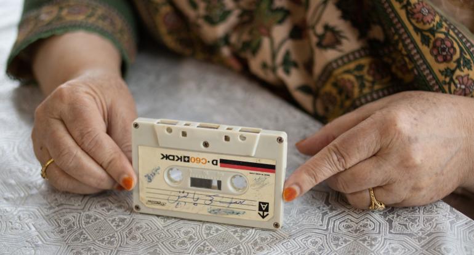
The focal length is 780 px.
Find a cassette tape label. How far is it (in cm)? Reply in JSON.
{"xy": [207, 184], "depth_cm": 51.6}
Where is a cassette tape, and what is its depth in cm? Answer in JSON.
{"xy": [210, 172], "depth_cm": 50.9}
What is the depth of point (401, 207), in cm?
52.9
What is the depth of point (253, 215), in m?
0.51
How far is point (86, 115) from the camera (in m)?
0.54
